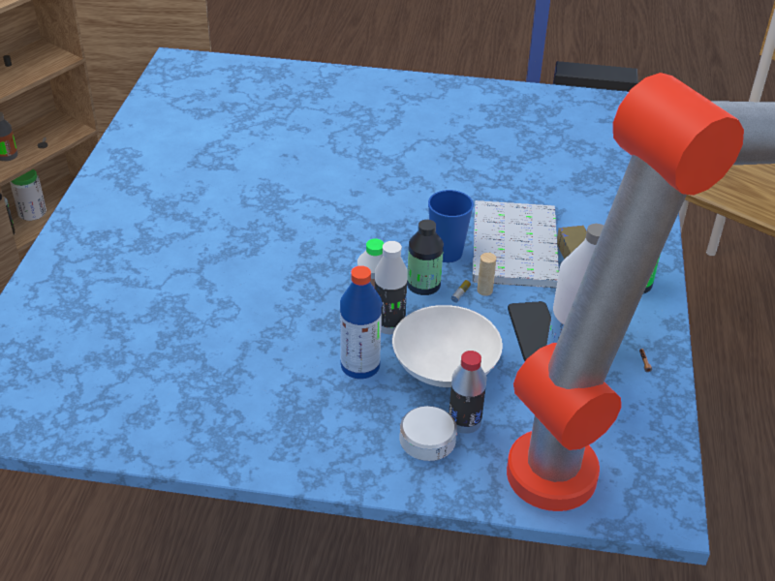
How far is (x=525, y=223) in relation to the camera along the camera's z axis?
6.576 ft

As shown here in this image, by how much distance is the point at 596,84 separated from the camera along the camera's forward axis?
10.417 feet

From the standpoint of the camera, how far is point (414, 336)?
1765 mm

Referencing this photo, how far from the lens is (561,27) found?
4397mm

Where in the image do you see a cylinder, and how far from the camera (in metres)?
(486,274), 1.840 metres

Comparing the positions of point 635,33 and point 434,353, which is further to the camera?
point 635,33

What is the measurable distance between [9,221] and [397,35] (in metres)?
2.02

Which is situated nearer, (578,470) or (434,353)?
(578,470)

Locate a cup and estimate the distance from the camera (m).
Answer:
(450, 221), 1.863 m

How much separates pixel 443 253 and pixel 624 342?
359 millimetres

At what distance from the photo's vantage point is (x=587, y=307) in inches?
53.04

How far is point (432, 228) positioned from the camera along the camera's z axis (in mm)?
1799

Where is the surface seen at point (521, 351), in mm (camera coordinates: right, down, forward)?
(221, 101, 1763)

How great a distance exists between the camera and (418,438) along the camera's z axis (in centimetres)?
157.8

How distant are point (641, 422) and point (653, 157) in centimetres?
57.6

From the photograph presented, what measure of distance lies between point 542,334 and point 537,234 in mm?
259

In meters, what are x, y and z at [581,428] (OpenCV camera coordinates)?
(0.258, 0.183, 1.422)

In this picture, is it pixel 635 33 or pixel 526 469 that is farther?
pixel 635 33

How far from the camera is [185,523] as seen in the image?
8.217 ft
